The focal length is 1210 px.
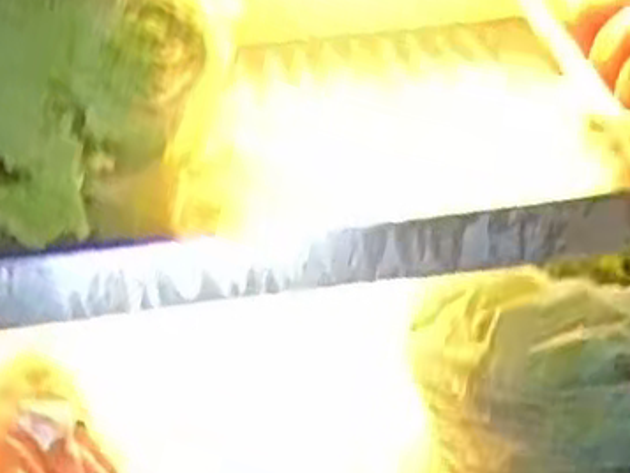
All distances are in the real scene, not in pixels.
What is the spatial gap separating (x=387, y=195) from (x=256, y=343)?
0.991 feet

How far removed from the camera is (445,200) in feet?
3.649

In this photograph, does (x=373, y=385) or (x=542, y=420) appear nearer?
(x=542, y=420)

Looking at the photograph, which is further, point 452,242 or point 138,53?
point 452,242

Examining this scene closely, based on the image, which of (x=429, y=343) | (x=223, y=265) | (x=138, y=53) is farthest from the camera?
(x=429, y=343)

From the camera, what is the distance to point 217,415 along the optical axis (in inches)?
34.91

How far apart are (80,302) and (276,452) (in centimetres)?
30.9

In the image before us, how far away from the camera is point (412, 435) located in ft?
2.859

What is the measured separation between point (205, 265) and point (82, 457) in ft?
0.498

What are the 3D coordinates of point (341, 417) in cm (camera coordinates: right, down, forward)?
(1.9, 13.0, 87.3)

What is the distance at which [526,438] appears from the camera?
666 mm

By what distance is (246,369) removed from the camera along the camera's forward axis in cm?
86.0

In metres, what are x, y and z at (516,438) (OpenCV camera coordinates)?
(0.112, 0.113, 0.668)

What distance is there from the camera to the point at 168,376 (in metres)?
0.863

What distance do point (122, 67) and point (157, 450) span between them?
412mm

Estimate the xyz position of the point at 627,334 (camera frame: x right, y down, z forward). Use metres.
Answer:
(0.167, 0.053, 0.636)

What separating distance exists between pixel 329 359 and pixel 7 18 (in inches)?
14.38

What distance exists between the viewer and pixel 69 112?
0.566 m

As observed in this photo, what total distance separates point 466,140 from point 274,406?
281 millimetres

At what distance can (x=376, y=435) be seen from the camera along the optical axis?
872 mm

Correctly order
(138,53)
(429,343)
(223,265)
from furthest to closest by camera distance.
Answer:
(429,343)
(223,265)
(138,53)

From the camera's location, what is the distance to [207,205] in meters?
0.650

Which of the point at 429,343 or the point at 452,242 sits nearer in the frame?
the point at 452,242
